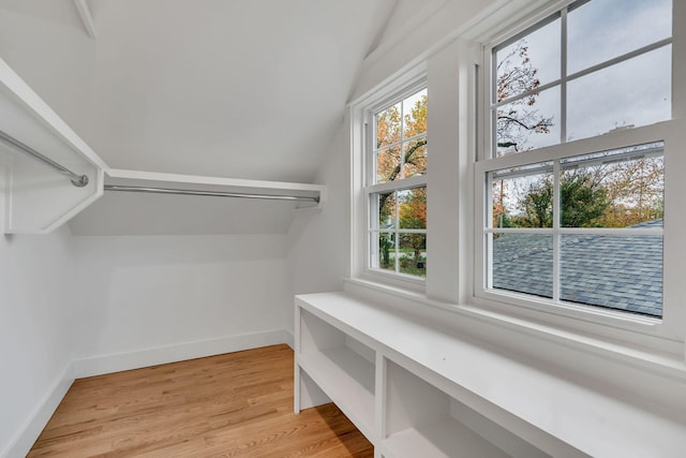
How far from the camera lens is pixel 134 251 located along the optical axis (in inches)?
108

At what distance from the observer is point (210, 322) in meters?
3.03

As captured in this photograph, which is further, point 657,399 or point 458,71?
point 458,71

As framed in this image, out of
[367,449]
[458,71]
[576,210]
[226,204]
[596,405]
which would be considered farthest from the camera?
[226,204]

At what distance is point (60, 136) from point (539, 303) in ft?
5.76

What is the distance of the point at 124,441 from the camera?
5.91 ft

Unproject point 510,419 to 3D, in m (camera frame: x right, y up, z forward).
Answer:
(0.41, -0.46, 0.83)

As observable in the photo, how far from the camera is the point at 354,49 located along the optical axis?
6.63ft

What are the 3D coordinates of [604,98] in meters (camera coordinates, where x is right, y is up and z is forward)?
(0.83, 0.42, 1.09)

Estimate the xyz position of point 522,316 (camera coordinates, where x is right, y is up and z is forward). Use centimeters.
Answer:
(67, -33, 128)

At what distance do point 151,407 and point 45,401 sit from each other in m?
0.54

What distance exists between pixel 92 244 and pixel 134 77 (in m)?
1.44

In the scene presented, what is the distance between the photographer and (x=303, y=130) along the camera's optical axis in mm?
2414

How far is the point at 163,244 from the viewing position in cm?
282

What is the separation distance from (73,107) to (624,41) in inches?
94.5

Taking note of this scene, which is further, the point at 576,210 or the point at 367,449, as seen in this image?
the point at 367,449

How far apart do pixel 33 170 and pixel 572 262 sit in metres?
2.26

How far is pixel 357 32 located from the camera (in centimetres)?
193

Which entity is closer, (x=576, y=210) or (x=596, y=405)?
(x=596, y=405)

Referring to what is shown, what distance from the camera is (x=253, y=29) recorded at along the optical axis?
1768 mm

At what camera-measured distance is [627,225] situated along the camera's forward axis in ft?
3.42

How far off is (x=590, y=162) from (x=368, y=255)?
1.35m

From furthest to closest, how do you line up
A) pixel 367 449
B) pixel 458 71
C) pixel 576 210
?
pixel 367 449, pixel 458 71, pixel 576 210
